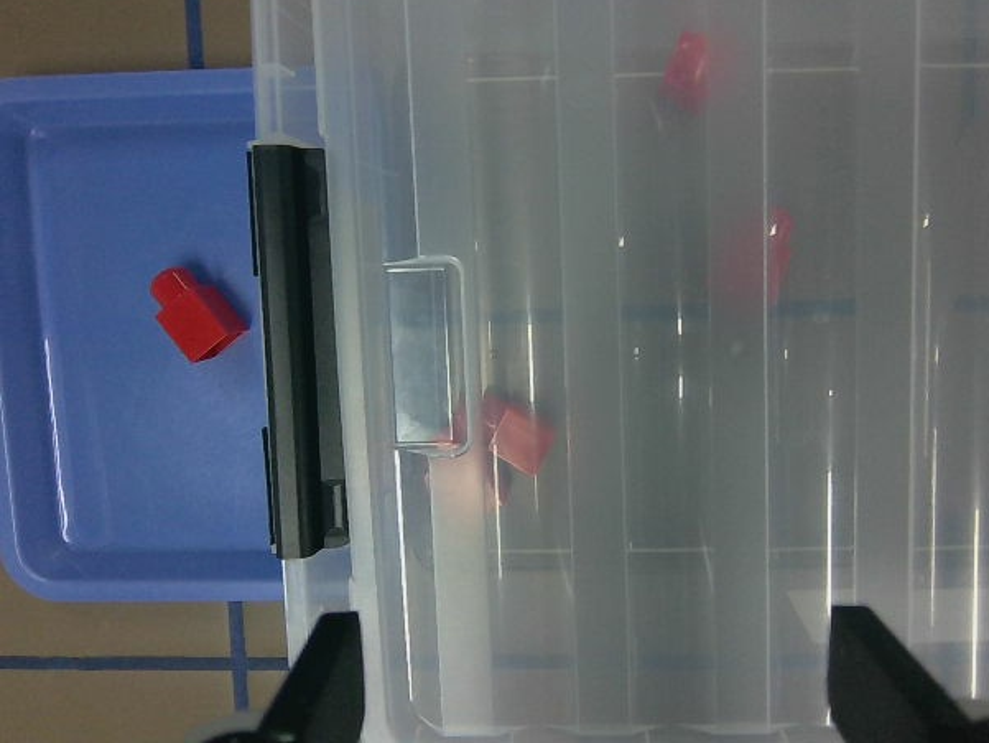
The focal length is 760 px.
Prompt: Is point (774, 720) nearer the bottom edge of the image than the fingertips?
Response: yes

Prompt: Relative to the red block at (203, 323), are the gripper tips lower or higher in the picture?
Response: lower

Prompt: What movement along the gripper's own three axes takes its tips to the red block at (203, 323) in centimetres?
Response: left: 21 cm, up: 4 cm, forward: 30 cm

